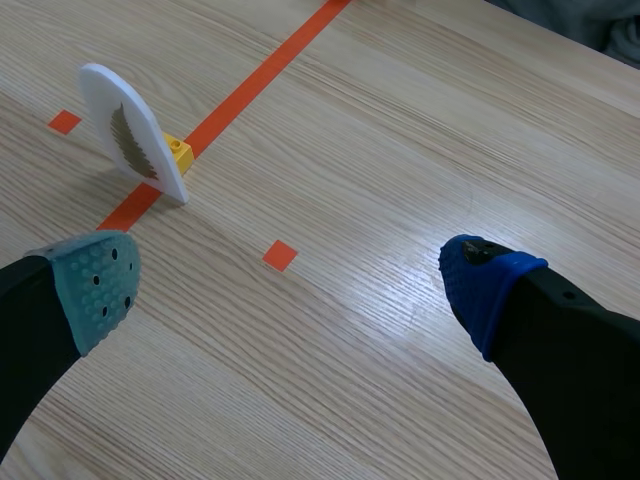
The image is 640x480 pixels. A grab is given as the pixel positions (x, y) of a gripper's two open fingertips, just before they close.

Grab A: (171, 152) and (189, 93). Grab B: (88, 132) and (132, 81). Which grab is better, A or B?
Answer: B

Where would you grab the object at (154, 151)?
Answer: [[75, 90], [170, 132]]

